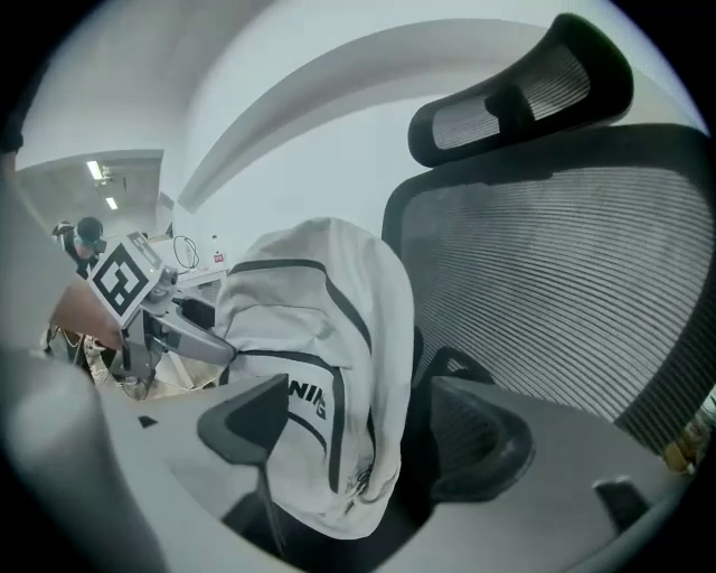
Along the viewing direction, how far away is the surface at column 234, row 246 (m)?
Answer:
0.887 metres
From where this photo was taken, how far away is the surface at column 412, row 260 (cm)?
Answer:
32.3 centimetres
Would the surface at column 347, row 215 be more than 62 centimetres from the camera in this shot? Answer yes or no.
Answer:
no
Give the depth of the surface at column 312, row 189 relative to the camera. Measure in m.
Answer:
0.532 metres
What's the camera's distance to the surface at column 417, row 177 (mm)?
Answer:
294 millimetres
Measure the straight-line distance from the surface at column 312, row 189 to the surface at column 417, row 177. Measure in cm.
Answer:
38.6 centimetres
